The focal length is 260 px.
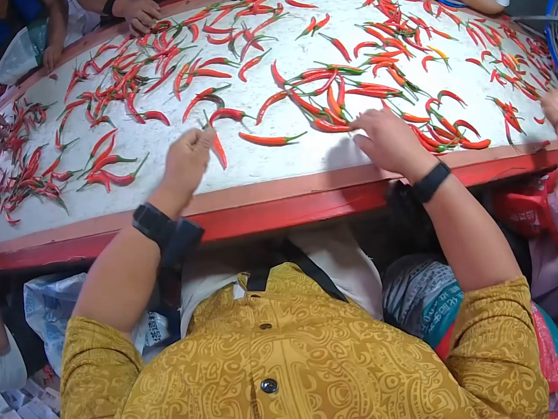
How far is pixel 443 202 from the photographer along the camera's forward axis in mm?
269

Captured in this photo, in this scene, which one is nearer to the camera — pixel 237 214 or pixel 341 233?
pixel 237 214

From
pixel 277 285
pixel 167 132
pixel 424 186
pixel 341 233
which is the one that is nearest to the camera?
pixel 424 186

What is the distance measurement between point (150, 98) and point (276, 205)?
35.0 cm

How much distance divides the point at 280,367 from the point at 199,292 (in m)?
0.323

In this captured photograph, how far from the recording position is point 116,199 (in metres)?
0.409

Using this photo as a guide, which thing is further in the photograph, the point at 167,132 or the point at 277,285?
the point at 167,132

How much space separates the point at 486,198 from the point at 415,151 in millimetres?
434

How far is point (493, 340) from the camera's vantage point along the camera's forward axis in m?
0.164

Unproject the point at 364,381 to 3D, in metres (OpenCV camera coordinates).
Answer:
(0.063, 0.132, 0.161)

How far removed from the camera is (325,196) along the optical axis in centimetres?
39.3

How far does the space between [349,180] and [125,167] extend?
402 millimetres

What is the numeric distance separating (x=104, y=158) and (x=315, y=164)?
40.4 cm

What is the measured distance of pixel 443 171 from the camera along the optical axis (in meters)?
0.274

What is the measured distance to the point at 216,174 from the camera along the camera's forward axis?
0.413 meters

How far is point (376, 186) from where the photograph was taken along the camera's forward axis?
1.308ft

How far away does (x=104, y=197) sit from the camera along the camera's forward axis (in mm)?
411

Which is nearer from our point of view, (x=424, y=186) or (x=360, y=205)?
(x=424, y=186)

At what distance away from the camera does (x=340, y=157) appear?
16.47 inches

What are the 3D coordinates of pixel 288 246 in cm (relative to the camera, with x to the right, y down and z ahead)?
(1.7, 6.9, 48.5)

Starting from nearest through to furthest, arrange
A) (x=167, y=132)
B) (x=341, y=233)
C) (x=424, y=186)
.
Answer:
(x=424, y=186) → (x=167, y=132) → (x=341, y=233)

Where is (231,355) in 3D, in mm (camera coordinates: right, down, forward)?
(-42, 124, 195)

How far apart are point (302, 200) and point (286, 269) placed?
11.7cm
